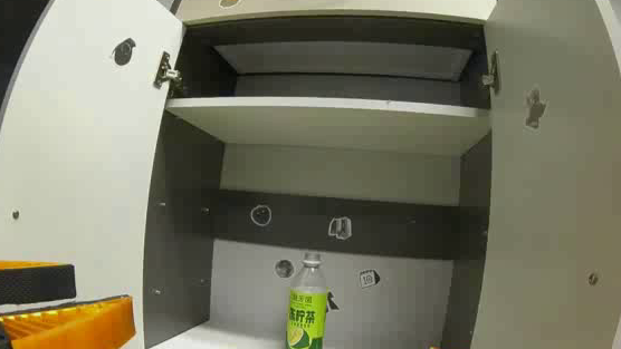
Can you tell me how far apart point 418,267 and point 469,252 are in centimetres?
15.1

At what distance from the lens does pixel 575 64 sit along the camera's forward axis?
0.666 feet

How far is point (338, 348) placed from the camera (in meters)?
0.627

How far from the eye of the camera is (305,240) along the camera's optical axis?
2.317 ft

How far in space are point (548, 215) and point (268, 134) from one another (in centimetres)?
50.6

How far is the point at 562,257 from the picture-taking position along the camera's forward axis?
21.3 centimetres

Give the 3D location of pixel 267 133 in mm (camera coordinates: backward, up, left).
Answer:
(-654, 87, 80)

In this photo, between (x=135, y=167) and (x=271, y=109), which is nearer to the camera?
(x=135, y=167)

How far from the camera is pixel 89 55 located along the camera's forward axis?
34.1 cm

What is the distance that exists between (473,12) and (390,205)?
0.433 m

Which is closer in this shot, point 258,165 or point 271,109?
point 271,109

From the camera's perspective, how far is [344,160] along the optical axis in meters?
0.717

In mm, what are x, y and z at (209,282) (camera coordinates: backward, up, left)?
(-706, -258, 218)

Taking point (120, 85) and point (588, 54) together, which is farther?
point (120, 85)

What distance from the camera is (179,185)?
0.588 m

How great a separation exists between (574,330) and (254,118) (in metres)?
0.527

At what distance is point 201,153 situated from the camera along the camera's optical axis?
26.17 inches
